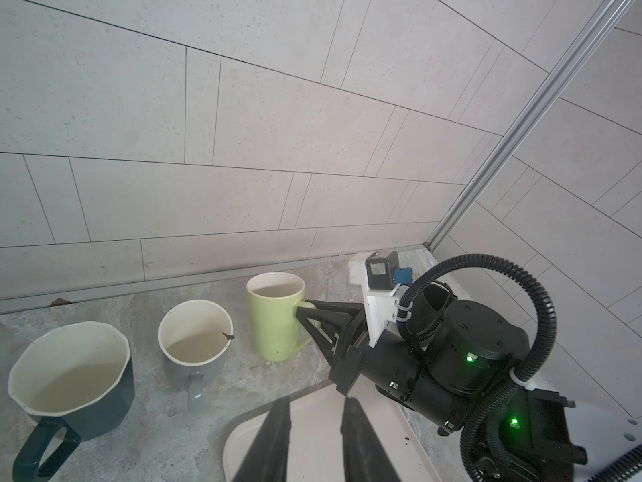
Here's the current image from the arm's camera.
**Relative to my fingertips, how far to the side is the light green mug at (x=281, y=322)?**
0.041 meters to the left

**In 3D, how far are the fingertips from the bumpy black hose at (x=623, y=464)?**
0.267 meters

**How far away along the pointing direction is the light green mug at (x=281, y=322) from the gripper fingertips?**
0.224 meters

